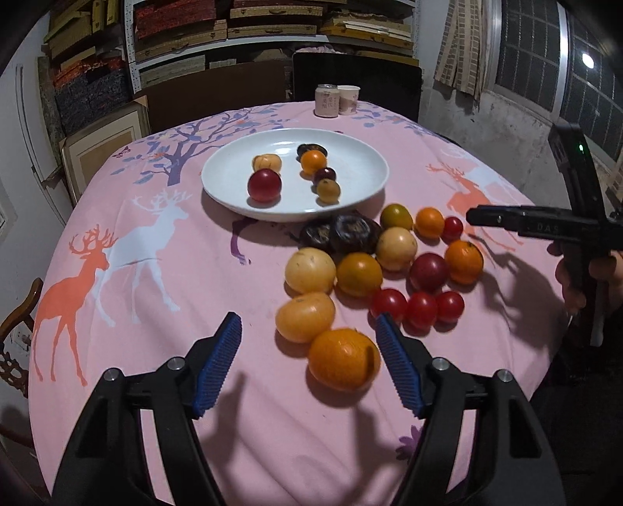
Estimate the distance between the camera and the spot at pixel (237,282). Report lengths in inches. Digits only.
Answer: 8.3
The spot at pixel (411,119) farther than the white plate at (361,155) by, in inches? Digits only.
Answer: 46.3
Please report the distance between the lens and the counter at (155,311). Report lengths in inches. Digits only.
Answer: 7.0
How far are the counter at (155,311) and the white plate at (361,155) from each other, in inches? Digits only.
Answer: 13.8
